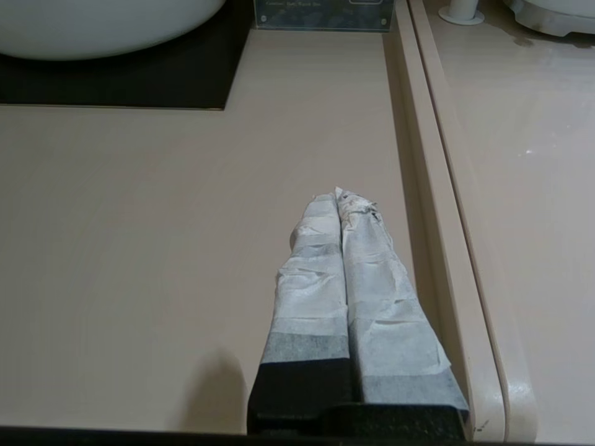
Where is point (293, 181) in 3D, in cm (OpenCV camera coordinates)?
(-0.4, -3.4, 32.0)

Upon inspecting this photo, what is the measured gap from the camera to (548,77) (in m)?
0.409

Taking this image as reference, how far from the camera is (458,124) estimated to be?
32.9 centimetres

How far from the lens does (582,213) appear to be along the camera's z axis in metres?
0.295

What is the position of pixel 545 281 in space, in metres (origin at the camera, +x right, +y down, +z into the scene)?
(0.166, 0.039, 0.260)

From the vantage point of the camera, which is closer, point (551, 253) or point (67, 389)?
point (67, 389)

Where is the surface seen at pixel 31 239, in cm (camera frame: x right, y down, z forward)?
(-19.5, 1.2, 28.9)

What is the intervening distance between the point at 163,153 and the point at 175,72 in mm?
126

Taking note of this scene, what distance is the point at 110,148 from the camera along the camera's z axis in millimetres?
349

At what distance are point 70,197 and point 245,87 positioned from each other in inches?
7.66

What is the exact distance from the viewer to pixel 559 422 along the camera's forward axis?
0.681 feet

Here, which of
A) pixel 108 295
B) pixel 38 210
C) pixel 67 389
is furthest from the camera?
pixel 38 210

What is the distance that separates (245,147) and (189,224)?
0.301 feet

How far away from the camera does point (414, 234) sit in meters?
0.284

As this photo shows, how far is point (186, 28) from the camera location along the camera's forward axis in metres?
0.445

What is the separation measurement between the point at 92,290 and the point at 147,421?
97 mm

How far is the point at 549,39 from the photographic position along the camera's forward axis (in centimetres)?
45.8

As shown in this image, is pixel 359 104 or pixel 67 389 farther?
pixel 359 104

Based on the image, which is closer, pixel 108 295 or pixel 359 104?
pixel 108 295

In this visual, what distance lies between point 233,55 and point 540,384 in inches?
16.22

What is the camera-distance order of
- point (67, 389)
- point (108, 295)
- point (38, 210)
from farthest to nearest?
1. point (38, 210)
2. point (108, 295)
3. point (67, 389)

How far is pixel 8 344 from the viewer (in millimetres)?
240

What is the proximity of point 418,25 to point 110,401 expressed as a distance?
1.484 ft
